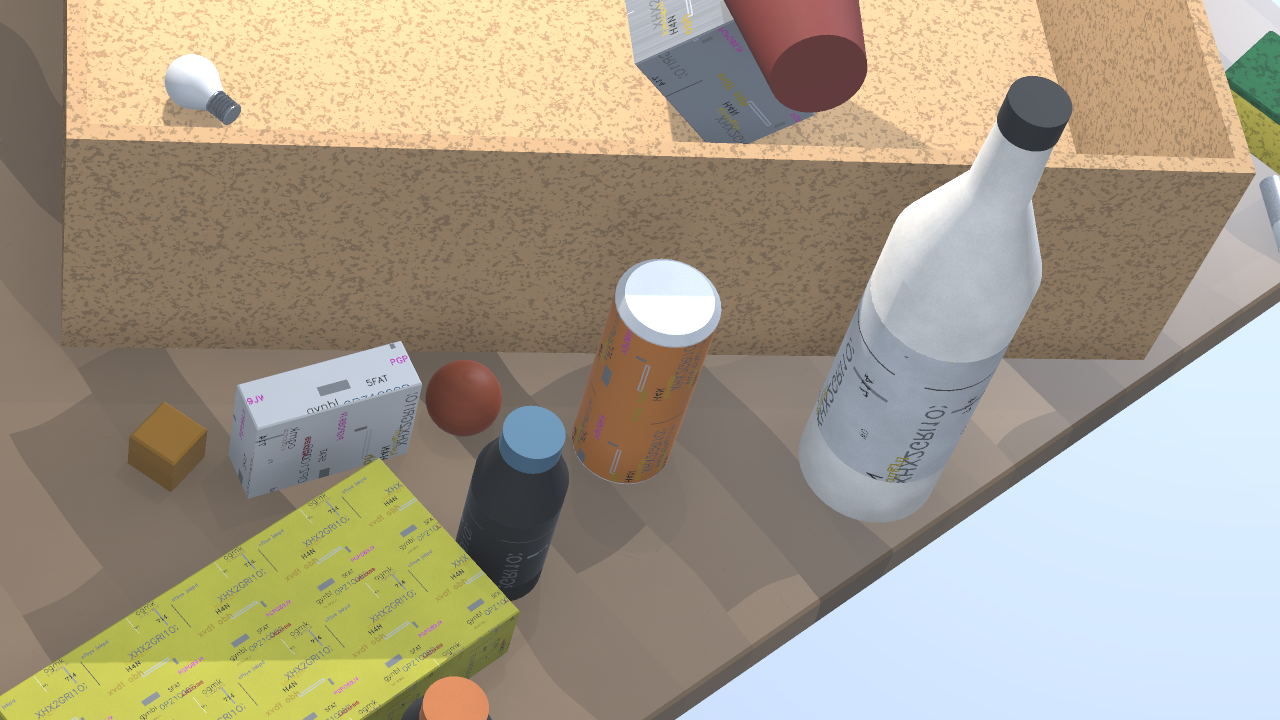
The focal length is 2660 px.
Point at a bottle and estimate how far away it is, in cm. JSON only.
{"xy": [516, 500], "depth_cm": 126.5}
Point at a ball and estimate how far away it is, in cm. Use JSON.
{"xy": [463, 398], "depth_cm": 136.1}
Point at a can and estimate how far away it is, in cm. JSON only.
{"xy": [645, 370], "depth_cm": 130.5}
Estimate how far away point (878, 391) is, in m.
1.32
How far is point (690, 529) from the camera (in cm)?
138.5
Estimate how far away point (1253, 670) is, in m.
2.49
